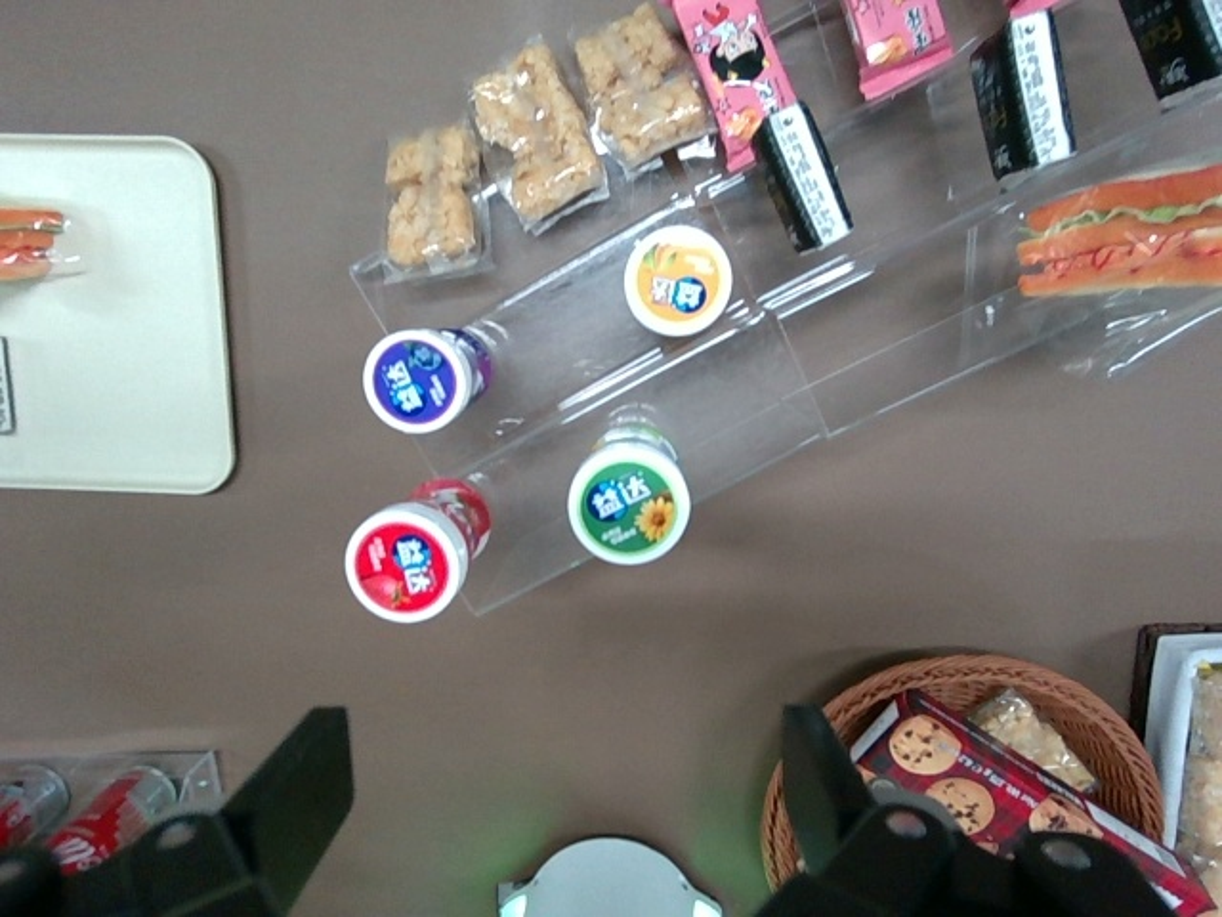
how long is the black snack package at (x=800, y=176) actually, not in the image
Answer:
2.9 inches
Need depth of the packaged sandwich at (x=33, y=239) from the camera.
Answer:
21.2 inches
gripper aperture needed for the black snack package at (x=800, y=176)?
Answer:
1.4 inches
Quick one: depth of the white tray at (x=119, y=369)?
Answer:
22.4 inches
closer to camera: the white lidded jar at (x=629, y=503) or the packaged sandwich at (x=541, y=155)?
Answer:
The white lidded jar
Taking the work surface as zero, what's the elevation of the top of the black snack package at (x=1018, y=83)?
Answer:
5.7 inches
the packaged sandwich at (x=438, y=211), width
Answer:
2.4 inches
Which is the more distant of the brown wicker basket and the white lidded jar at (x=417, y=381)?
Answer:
The brown wicker basket
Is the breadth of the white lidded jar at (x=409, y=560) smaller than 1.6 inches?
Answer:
No
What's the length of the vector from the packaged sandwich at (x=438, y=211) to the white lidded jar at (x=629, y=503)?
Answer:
10.6 inches
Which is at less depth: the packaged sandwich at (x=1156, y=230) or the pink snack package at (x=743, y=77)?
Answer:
The packaged sandwich
